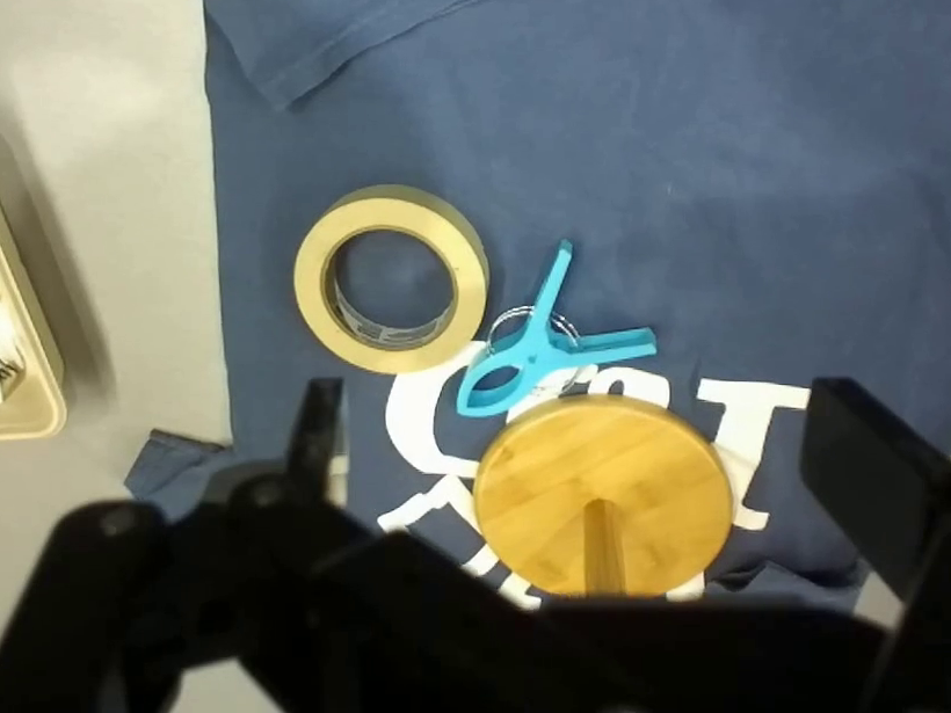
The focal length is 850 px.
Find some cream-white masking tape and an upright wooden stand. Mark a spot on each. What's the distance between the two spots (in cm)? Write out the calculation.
Cream-white masking tape: at (313, 278), depth: about 50.4 cm
Upright wooden stand: at (603, 494), depth: about 54.9 cm
Offset in the image plane: about 22.8 cm
Depth offset = 54.9 - 50.4 = 4.5 cm
Distance = sqrt(offset in the image plane^2 + depth offset^2) = sqrt(22.8^2 + 4.5^2) = 23.2 cm
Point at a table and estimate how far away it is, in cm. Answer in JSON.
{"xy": [125, 28], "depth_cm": 47.0}
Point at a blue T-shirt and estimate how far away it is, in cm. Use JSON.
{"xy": [705, 133], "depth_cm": 44.7}
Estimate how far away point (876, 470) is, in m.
0.135
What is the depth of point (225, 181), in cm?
50.4
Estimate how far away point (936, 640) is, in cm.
8.1
